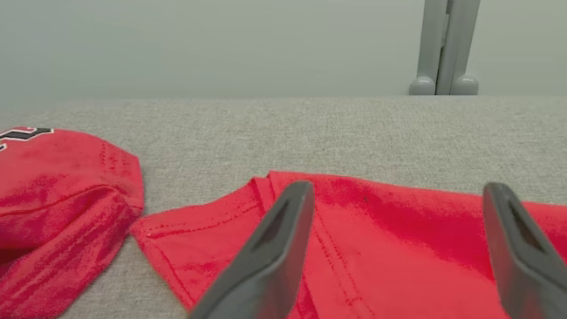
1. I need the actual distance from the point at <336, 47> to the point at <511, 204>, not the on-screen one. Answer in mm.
approx 519 mm
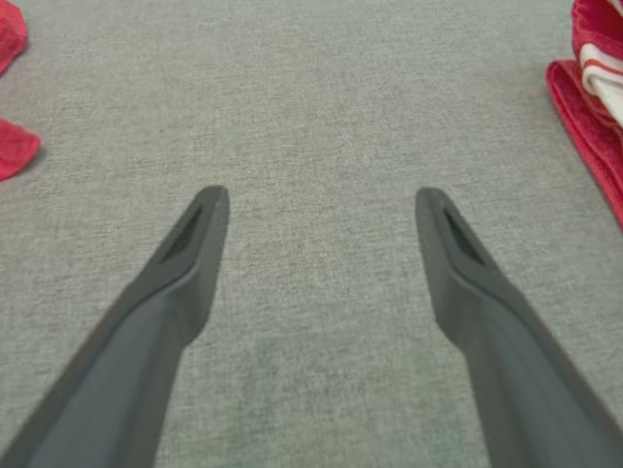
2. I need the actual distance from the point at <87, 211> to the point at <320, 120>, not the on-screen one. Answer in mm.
approx 104 mm
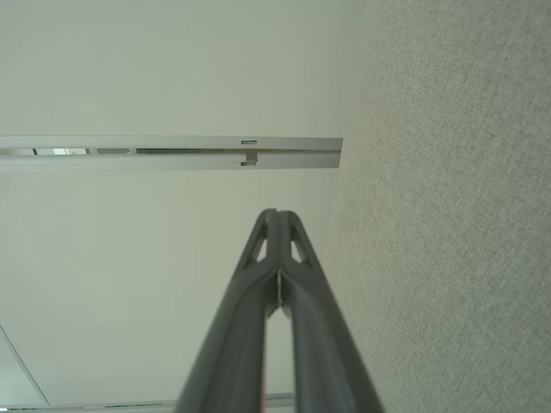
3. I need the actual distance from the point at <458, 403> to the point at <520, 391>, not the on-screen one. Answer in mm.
approx 56 mm
